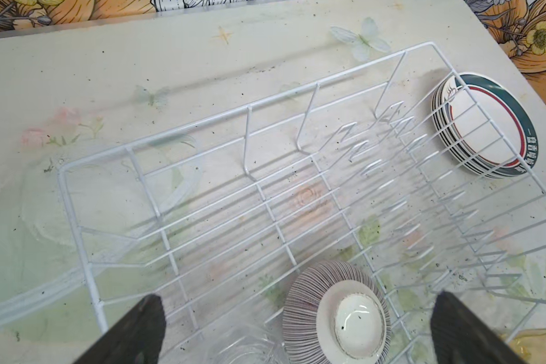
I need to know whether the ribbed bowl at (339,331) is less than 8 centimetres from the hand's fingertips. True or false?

false

